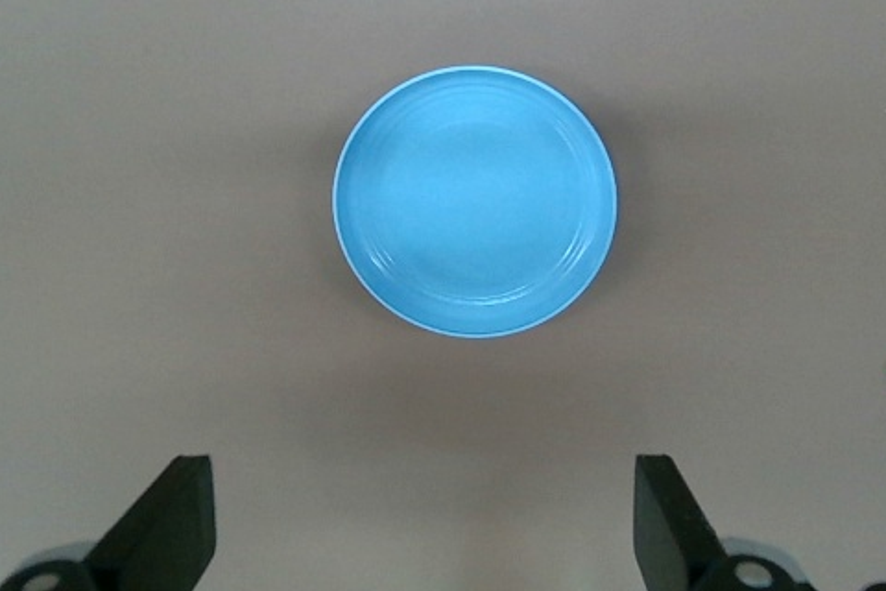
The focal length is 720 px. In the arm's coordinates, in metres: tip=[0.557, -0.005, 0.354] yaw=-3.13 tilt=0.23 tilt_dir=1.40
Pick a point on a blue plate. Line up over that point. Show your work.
Blue plate: pixel (475, 187)
Going straight down, the gripper lands at: (476, 131)
Gap right in the picture ≈ -0.002 m
Gap up in the picture ≈ -0.041 m
Picture right, in the arm's axes = (cos(yaw), sin(yaw)) = (cos(-3.13), sin(-3.13)) = (-1.000, -0.012)
Picture up, in the arm's axes = (-sin(yaw), cos(yaw)) = (0.012, -1.000)
Move = gap right × picture right + gap up × picture up = -0.002 × (-1.000, -0.012) + (-0.041) × (0.012, -1.000) = (0.002, 0.041) m
Goal = tip + move = (0.557, -0.005) + (0.002, 0.041) = (0.559, 0.036) m
Length of the move = √(0.002² + 0.041²) = 0.041 m
Lined up to begin with (within 0.02 m)? 0.041 ≥ 0.02, so no
